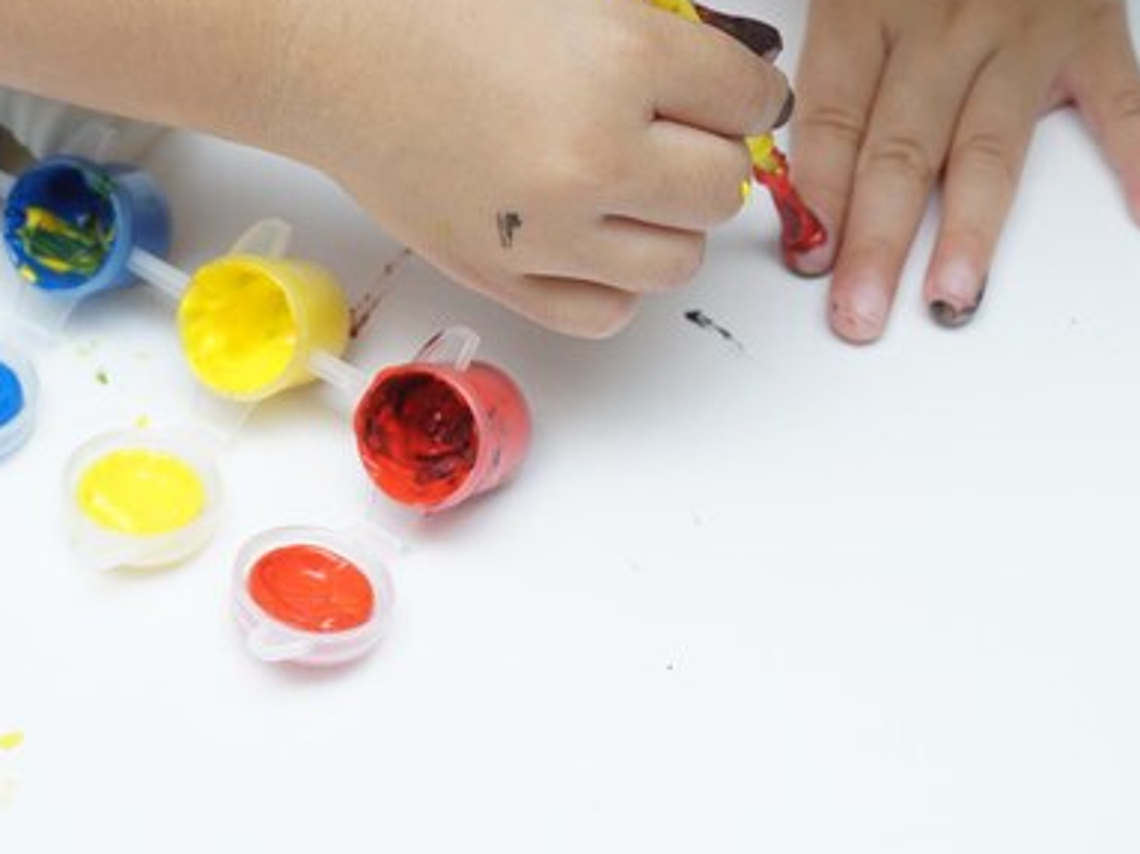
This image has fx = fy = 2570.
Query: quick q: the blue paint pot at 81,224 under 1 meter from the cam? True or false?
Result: true
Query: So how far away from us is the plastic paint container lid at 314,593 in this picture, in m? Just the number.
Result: 0.428
